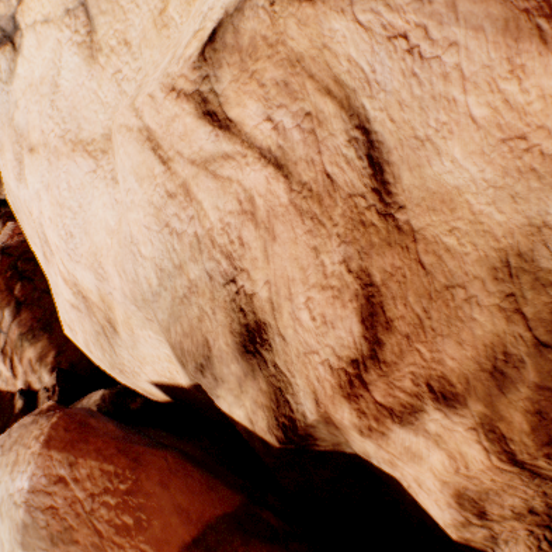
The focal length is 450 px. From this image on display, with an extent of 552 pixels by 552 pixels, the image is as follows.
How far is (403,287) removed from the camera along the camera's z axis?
10.1ft

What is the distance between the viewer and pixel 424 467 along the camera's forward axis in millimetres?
3345

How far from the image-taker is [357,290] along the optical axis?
321cm

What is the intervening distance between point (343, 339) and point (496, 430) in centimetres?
110

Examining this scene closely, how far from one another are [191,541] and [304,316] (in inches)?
78.9

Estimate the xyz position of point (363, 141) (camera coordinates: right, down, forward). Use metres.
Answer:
(0.58, -0.92, 3.03)

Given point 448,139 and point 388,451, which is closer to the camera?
point 448,139

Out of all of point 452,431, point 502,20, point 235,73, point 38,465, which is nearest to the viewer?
point 502,20

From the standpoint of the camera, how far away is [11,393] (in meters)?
8.27

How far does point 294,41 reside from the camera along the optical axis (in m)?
3.07

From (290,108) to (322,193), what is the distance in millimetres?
653

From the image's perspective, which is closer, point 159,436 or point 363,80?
point 363,80

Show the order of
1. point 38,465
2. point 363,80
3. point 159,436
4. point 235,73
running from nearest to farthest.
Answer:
point 363,80
point 235,73
point 38,465
point 159,436

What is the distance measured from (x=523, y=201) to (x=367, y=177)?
0.95 m

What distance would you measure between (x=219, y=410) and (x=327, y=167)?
9.92ft

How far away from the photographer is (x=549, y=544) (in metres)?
3.40

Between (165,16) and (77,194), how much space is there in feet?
7.47

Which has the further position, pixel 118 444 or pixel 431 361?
pixel 118 444

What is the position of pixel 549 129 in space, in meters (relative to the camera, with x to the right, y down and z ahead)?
(1.57, -0.84, 2.60)

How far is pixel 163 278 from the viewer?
4.28 meters

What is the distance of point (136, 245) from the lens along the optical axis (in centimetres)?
443

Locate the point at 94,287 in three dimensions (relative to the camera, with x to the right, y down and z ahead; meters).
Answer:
(-2.16, 0.13, 5.28)

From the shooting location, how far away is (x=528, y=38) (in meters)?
2.50
